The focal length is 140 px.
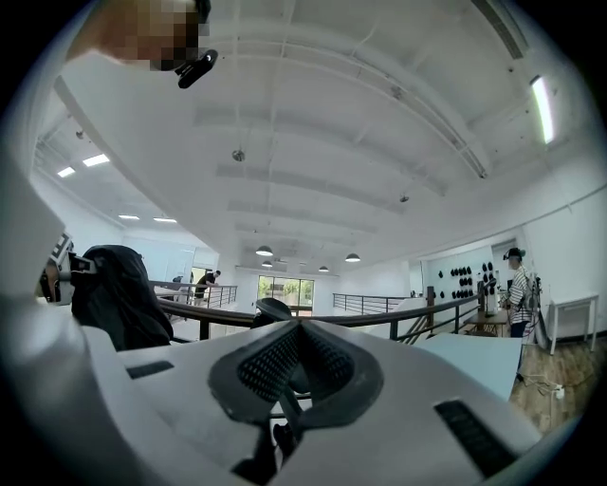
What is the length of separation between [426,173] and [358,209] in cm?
208.6

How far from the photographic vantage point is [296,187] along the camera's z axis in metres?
3.460

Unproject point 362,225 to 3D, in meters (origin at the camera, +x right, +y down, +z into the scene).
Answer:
(2.172, -0.753, 5.034)

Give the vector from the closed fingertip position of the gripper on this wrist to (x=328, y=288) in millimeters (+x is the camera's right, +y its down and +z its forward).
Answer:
(1422, 2370, 7849)

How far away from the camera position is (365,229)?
499.3 cm

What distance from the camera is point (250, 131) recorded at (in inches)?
78.39

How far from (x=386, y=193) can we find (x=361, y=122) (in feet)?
6.957

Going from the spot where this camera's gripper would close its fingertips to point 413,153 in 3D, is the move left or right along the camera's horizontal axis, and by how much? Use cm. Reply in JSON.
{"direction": "right", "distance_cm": 205.0}

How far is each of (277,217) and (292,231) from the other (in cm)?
104.9

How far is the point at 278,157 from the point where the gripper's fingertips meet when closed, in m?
3.160

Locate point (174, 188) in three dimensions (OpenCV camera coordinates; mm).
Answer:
(-2366, -1055, 1997)

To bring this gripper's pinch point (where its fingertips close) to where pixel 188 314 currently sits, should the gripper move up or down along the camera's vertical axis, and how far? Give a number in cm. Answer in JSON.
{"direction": "down", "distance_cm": 34.6}

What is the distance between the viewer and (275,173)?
3069 millimetres

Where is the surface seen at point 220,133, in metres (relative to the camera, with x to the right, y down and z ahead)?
(-1.463, -1.975, 1.918)

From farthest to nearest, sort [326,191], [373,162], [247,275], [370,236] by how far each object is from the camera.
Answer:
[247,275], [370,236], [326,191], [373,162]

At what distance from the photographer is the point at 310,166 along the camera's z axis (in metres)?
2.853

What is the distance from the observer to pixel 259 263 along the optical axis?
7.498 meters

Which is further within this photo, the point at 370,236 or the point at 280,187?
the point at 370,236

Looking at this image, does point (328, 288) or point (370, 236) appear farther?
point (328, 288)

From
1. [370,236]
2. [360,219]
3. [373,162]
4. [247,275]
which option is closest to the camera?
[373,162]

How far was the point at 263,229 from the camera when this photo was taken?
218.08 inches

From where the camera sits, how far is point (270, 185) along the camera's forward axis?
134.43 inches

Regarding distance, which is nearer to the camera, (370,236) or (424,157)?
(424,157)

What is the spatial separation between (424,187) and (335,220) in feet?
9.357

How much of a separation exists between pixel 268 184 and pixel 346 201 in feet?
7.138

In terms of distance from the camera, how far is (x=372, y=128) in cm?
178.4

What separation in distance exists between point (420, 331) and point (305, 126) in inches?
122.37
